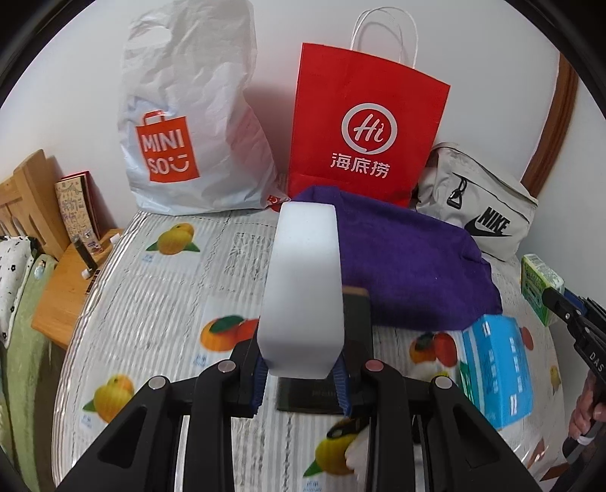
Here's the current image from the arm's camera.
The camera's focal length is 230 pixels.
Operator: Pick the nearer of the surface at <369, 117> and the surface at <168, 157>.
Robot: The surface at <168, 157>
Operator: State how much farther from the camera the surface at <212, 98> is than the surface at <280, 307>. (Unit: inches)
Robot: 4.6in
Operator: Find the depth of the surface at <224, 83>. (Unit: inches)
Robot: 7.5in
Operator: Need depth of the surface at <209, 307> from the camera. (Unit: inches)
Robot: 10.1in
